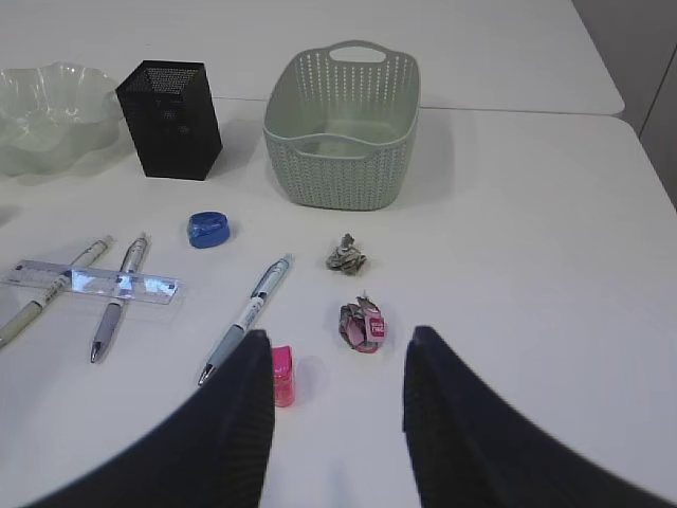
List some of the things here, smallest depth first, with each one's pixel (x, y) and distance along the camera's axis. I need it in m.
1. crumpled pink wrapper: [362, 325]; 0.418 m
2. pen: [31, 311]; 0.452 m
3. clear plastic ruler: [128, 286]; 0.474 m
4. pen: [274, 275]; 0.476 m
5. crumpled gray paper: [346, 258]; 0.478 m
6. pen: [132, 259]; 0.497 m
7. black mesh pen holder: [167, 107]; 0.539 m
8. gray-green plastic basket: [339, 134]; 0.663 m
9. translucent plastic bowl: [52, 115]; 0.707 m

